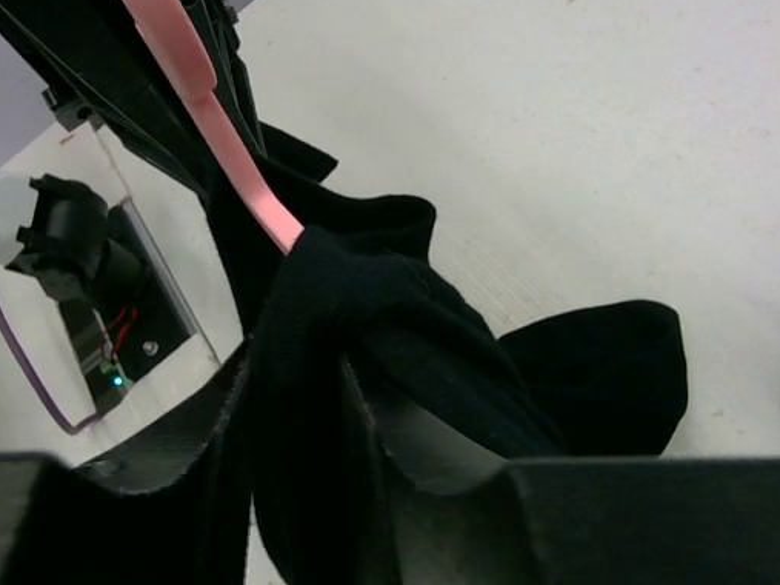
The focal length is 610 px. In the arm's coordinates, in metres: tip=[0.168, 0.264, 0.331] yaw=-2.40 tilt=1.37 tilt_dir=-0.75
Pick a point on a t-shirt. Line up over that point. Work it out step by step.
T-shirt: pixel (416, 328)
Going straight down, the gripper lands at: (487, 487)
Offset right in the image: about 0.030 m, after correcting for the viewing angle (in raw pixels, the point is left of the landing spot)
Offset up in the image: about -0.003 m
Image right, in the arm's axes = (cos(yaw), sin(yaw)) = (cos(-2.40), sin(-2.40)) = (-0.737, -0.675)
Image up, in the arm's axes = (-sin(yaw), cos(yaw)) = (0.675, -0.737)
Move = offset right * image right + offset up * image up = 0.030 * (-0.737, -0.675) + (-0.003) * (0.675, -0.737) = (-0.024, -0.018) m
New position = tip + move = (0.168, 0.264) + (-0.024, -0.018) = (0.144, 0.246) m
Distance to move = sqrt((-0.024)^2 + (-0.018)^2) = 0.030 m
Lined up before moving (within 0.02 m)? 0.030 >= 0.02, so no
